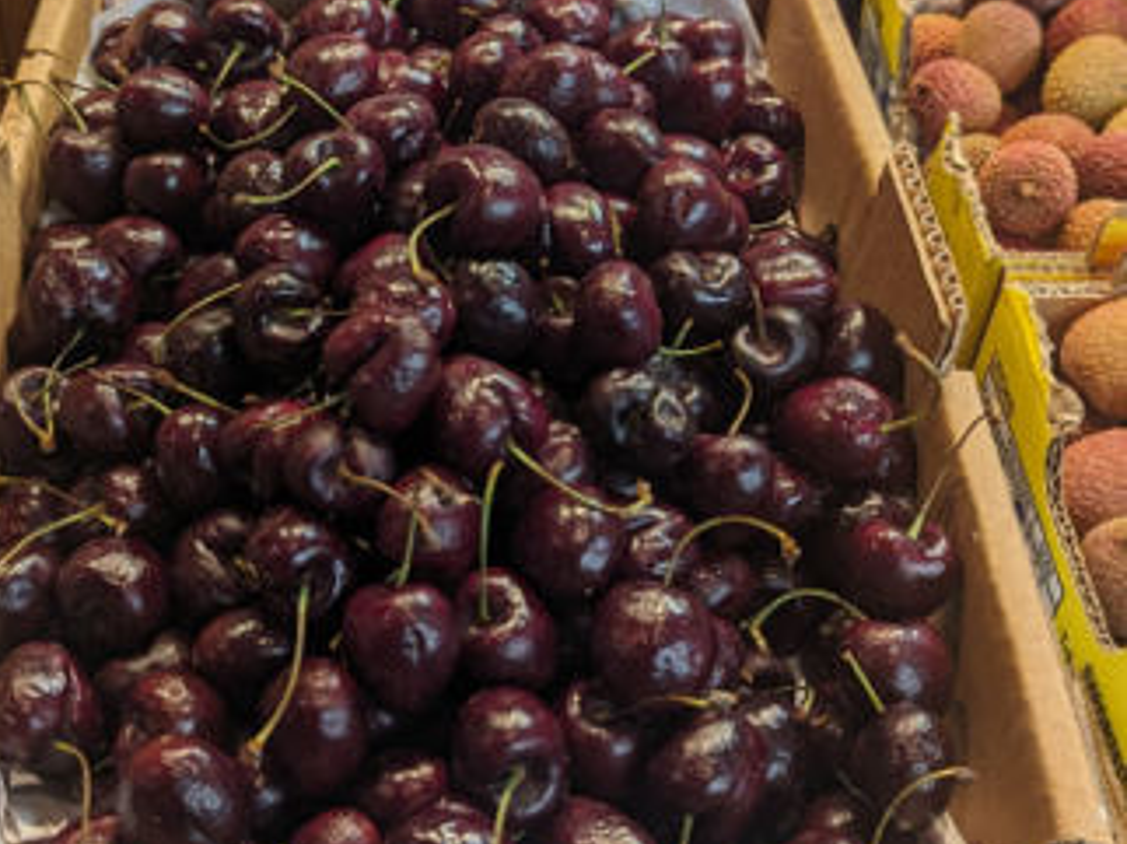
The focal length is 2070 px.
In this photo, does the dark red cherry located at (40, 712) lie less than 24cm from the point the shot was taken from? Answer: no
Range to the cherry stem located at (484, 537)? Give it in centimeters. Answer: 45cm
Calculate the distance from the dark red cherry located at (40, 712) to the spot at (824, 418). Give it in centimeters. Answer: 21cm
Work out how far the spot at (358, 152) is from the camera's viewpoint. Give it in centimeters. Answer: 53cm
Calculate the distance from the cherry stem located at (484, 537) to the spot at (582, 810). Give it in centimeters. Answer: 7cm
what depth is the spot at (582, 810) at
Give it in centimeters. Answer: 46cm
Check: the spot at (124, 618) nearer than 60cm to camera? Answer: yes
